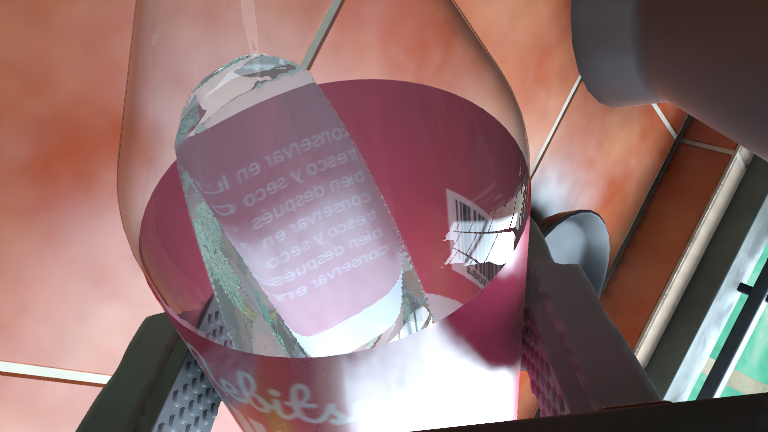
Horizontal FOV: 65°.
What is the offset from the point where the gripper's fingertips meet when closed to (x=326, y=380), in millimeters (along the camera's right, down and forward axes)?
(-4, 12, -74)

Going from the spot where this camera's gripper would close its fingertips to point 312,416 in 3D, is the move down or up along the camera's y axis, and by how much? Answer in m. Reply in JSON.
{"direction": "down", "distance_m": 0.020}

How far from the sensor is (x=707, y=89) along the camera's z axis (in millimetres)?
343

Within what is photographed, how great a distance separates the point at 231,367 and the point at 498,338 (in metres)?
0.045

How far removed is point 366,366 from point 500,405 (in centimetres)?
4.8

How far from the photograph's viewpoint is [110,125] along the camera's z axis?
8.82 inches

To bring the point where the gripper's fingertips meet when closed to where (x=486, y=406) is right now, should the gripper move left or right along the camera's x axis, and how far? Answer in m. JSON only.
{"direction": "right", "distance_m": 0.024}

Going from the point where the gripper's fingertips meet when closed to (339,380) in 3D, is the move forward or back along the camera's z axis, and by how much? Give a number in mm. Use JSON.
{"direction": "back", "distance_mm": 74}

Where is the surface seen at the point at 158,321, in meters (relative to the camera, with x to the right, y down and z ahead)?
(-0.049, 0.023, 0.132)

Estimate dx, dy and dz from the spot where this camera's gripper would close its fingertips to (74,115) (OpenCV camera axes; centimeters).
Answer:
(-10.6, -4.9, 5.1)

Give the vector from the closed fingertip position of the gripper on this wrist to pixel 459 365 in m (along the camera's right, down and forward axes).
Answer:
(0.017, 0.012, -0.065)

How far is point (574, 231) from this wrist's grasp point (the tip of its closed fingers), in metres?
0.318

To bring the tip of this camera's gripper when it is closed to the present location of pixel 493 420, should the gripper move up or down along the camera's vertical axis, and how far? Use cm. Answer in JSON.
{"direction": "down", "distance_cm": 2.9}

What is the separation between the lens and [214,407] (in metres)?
0.130

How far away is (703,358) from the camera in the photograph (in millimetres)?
553

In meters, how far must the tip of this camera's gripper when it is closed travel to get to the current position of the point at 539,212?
0.296

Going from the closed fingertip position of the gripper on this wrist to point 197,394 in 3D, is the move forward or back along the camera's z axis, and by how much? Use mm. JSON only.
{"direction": "back", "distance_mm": 41}

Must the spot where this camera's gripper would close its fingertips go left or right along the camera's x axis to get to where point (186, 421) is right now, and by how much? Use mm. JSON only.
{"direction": "left", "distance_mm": 33}

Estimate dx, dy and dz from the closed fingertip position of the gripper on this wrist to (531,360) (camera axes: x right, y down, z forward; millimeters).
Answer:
(33, 15, -45)

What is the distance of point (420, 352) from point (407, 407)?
0.048 ft
